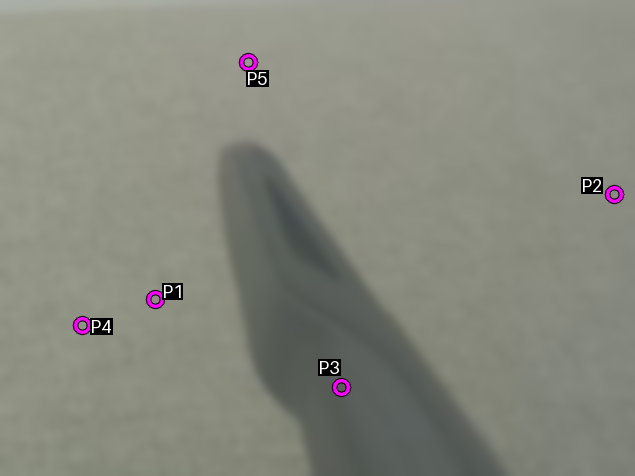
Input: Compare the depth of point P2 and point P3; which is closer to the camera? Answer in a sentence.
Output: Point P3 is nearer the lens.
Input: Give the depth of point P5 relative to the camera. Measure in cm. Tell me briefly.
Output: Approximately 40.6 cm.
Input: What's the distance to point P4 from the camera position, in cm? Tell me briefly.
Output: Roughly 25.5 cm from the viewpoint.
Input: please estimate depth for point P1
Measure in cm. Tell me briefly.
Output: About 26.9 cm from the camera.
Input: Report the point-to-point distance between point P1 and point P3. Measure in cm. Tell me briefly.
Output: Estimated: 19.9 cm.
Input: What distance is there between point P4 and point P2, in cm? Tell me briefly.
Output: Approximately 21.8 cm.
